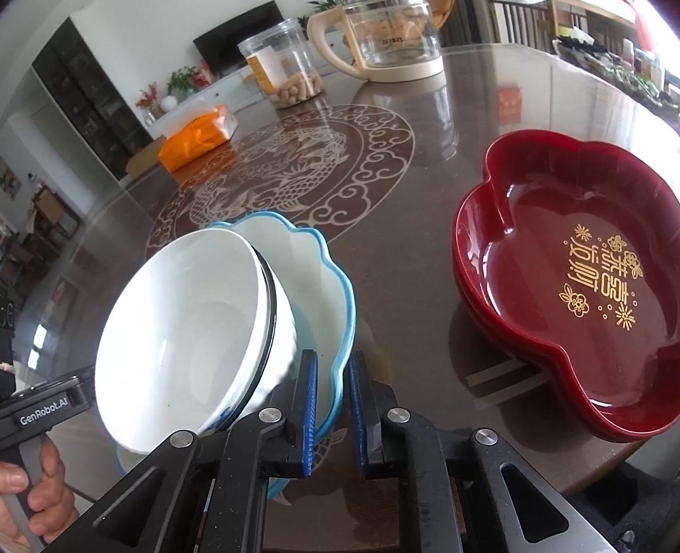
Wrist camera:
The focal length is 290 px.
As for point (x=84, y=345) and point (x=439, y=217), the farther away is point (x=84, y=345).
Of the two, point (x=118, y=366) and point (x=167, y=83), the farther is point (x=167, y=83).
Comparing how far point (x=363, y=125) and point (x=468, y=219) are from the camera, the farther is point (x=363, y=125).
